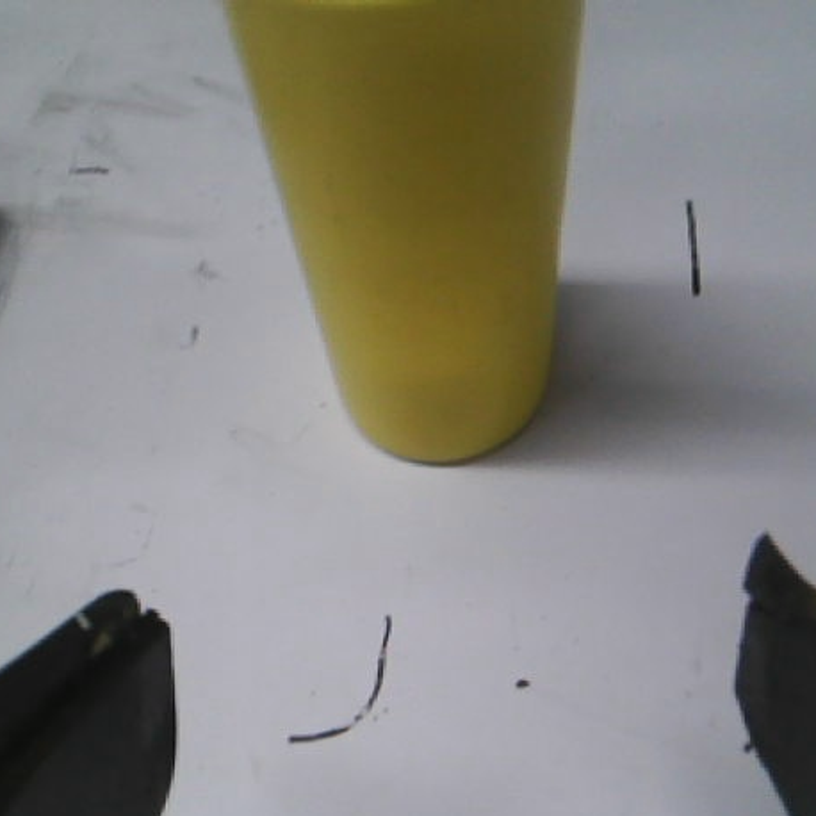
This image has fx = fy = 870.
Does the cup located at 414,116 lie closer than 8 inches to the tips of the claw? yep
